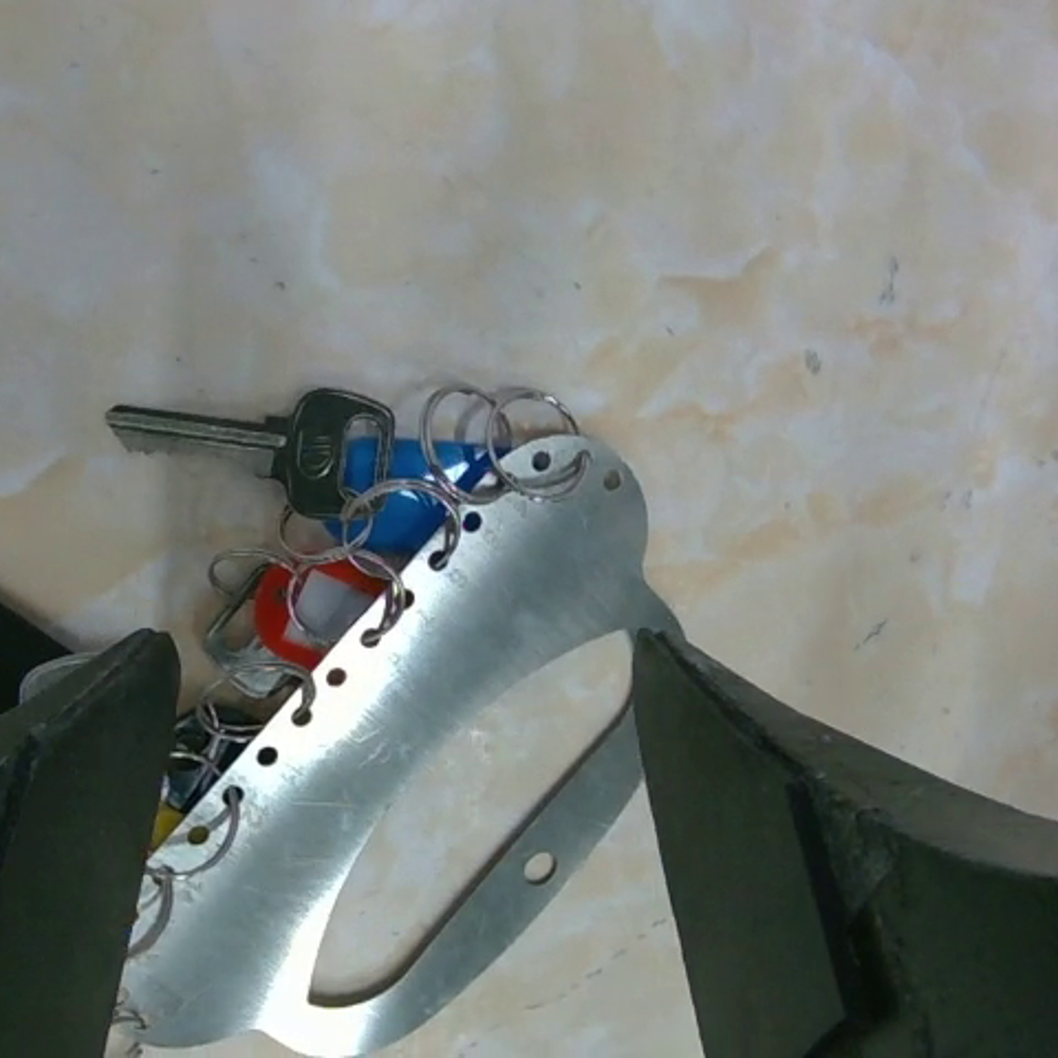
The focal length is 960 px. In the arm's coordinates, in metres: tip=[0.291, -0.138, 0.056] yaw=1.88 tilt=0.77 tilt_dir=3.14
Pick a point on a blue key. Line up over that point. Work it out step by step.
Blue key: at (411, 516)
Going straight down, the gripper lands at: (341, 596)
Offset right in the image ≈ 0.014 m
Offset up in the image ≈ 0.017 m
Image right, in the arm's axes = (cos(yaw), sin(yaw)) = (cos(1.88), sin(1.88)) = (-0.304, 0.953)
Image up, in the arm's axes = (-sin(yaw), cos(yaw)) = (-0.953, -0.304)
Move = offset right × image right + offset up × image up = 0.014 × (-0.304, 0.953) + 0.017 × (-0.953, -0.304) = (-0.020, 0.008) m
New position = tip + move = (0.291, -0.138) + (-0.020, 0.008) = (0.271, -0.130) m
Distance to move = √((-0.020)² + 0.008²) = 0.022 m
Lined up to begin with (within 0.02 m)? 0.022 ≥ 0.02, so no
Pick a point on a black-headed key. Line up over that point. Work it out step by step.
Black-headed key: at (294, 446)
Going straight down, the gripper lands at: (341, 596)
Offset right in the image ≈ -0.010 m
Offset up in the image ≈ 0.031 m
Image right, in the arm's axes = (cos(yaw), sin(yaw)) = (cos(1.88), sin(1.88)) = (-0.304, 0.953)
Image up, in the arm's axes = (-sin(yaw), cos(yaw)) = (-0.953, -0.304)
Move = offset right × image right + offset up × image up = -0.010 × (-0.304, 0.953) + 0.031 × (-0.953, -0.304) = (-0.027, -0.019) m
New position = tip + move = (0.291, -0.138) + (-0.027, -0.019) = (0.264, -0.157) m
Distance to move = √((-0.027)² + (-0.019)²) = 0.033 m
Lined up to begin with (within 0.02 m)? 0.033 ≥ 0.02, so no
